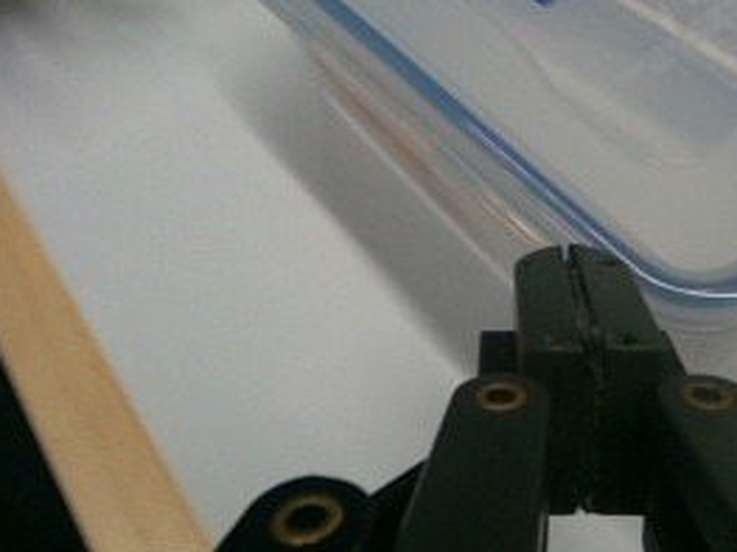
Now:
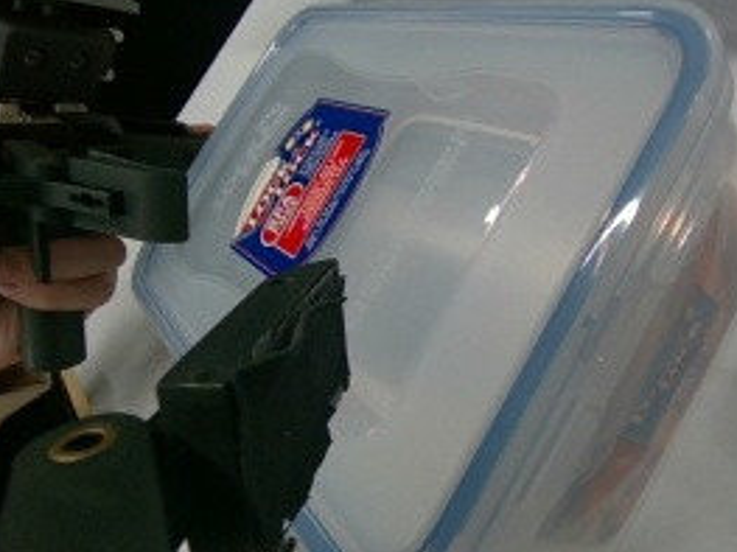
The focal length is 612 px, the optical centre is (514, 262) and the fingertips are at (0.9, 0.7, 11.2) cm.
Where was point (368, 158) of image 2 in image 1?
out of view
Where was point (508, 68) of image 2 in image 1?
out of view
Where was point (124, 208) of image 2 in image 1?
out of view
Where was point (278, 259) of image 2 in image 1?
out of view
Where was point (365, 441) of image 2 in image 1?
[645, 168]
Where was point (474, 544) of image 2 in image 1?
out of view
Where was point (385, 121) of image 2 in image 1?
out of view
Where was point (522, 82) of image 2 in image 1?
out of view
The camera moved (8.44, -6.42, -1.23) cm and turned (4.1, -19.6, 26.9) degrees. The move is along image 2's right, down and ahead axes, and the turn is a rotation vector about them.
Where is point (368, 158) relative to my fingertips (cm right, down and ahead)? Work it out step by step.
Match in image 1: out of view, so can't triangulate
Depth by eye ≈ 15.3 cm
Right of the camera = (x - centre x) × depth / focal length = (368 - 514) × 15.3 / 612 = -3.7 cm
Down from the camera = (y - centre y) × depth / focal length = (158 - 262) × 15.3 / 612 = -2.6 cm
Offset = (right, down, depth) - fingertips = (-3.7, -2.6, 15.3) - (0.9, 0.7, 11.2) = (-4.6, -3.3, 4.1) cm
Between the fingers? no
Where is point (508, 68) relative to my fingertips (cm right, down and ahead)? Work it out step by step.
Match in image 1: out of view, so can't triangulate
Depth by eye ≈ 13.7 cm
Right of the camera = (x - centre x) × depth / focal length = (508 - 514) × 13.7 / 612 = -0.1 cm
Down from the camera = (y - centre y) × depth / focal length = (68 - 262) × 13.7 / 612 = -4.3 cm
Offset = (right, down, depth) - fingertips = (-0.1, -4.3, 13.7) - (0.9, 0.7, 11.2) = (-1.0, -5.0, 2.5) cm
Between the fingers? no
